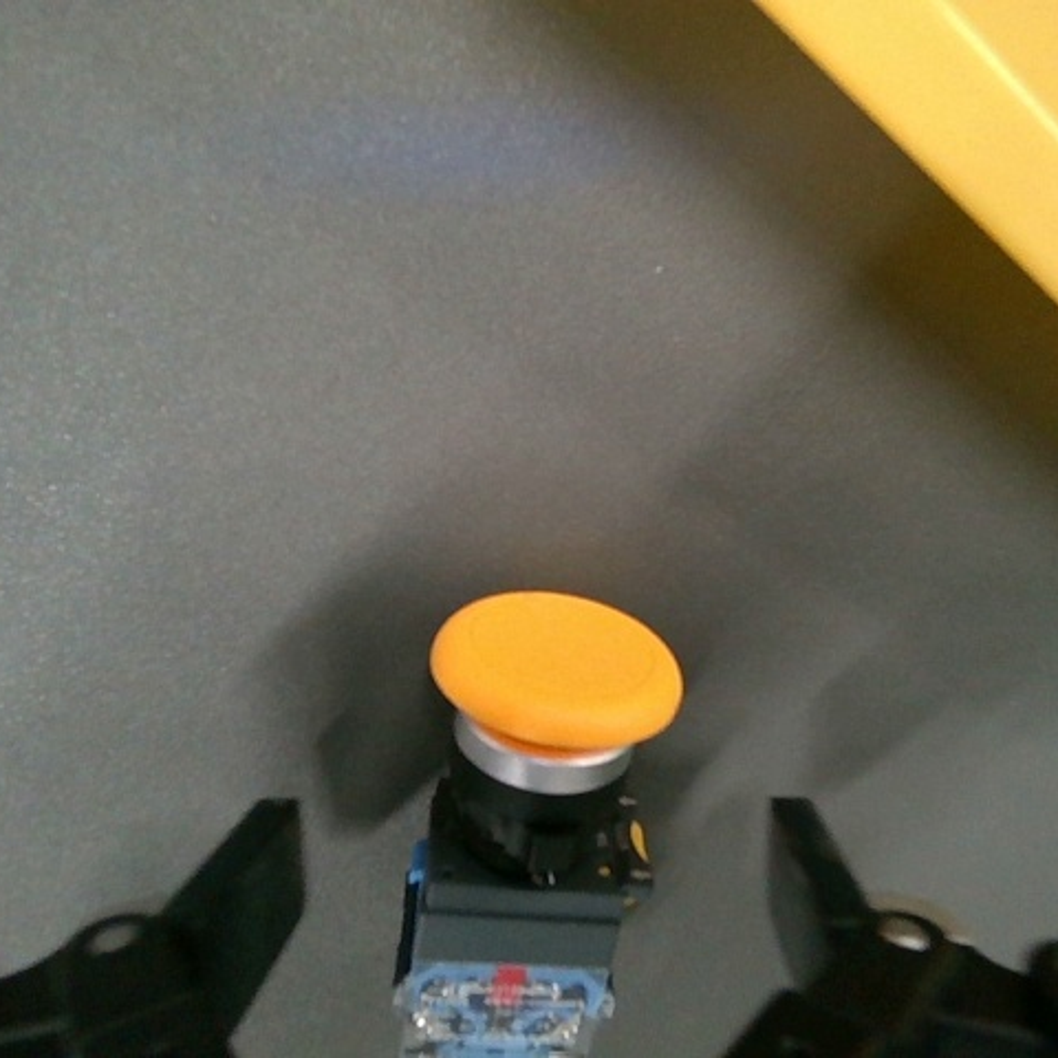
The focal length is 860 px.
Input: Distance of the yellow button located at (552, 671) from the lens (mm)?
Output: 131 millimetres
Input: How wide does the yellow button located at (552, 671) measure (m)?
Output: 0.04 metres
